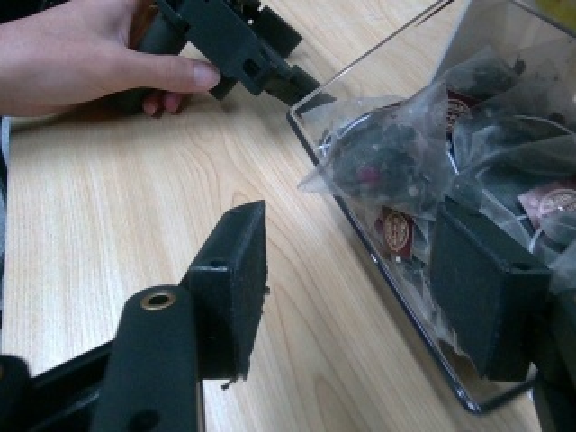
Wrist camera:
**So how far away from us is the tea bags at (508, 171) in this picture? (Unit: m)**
Approximately 0.125 m.

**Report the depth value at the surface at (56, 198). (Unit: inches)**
Approximately 9.5 in.

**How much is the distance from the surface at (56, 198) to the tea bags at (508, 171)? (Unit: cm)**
Approximately 24.2 cm.

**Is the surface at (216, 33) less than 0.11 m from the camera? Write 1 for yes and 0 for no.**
0

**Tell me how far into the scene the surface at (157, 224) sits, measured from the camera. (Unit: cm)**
Approximately 22.8 cm.

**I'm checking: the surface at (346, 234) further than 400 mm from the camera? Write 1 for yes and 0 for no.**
0

